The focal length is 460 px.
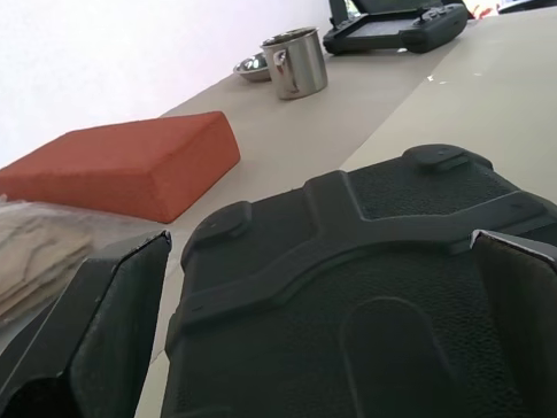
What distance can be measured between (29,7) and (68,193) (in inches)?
20.60

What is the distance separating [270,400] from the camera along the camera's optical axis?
0.361ft

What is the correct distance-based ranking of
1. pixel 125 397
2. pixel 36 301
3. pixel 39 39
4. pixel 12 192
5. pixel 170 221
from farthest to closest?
pixel 39 39 → pixel 12 192 → pixel 170 221 → pixel 36 301 → pixel 125 397

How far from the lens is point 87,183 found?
14.50 inches

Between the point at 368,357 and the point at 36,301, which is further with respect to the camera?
the point at 36,301

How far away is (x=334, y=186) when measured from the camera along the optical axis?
0.188 meters

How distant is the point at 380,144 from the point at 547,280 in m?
0.278

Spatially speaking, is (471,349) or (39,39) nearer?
(471,349)

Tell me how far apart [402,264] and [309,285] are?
0.028m

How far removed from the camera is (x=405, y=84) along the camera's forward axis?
1.476 feet

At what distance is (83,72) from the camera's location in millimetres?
821

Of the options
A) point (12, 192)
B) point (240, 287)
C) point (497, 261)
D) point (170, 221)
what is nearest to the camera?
point (497, 261)

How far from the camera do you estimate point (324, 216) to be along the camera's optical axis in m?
0.169

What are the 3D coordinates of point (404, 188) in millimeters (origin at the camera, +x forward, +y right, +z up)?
(174, 48, 8)

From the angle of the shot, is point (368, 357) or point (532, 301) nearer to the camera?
point (532, 301)

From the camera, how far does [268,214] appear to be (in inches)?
7.56

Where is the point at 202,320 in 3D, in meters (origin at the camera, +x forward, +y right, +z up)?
(0.138, -0.023, -0.034)

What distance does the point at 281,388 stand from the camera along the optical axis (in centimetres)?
11.1

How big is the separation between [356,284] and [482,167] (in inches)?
3.15

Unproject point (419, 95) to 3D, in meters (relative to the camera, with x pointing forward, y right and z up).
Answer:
(0.413, 0.128, 0.103)

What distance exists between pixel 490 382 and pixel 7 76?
0.820 m

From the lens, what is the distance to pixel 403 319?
11.5 cm

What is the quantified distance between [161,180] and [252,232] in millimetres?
184
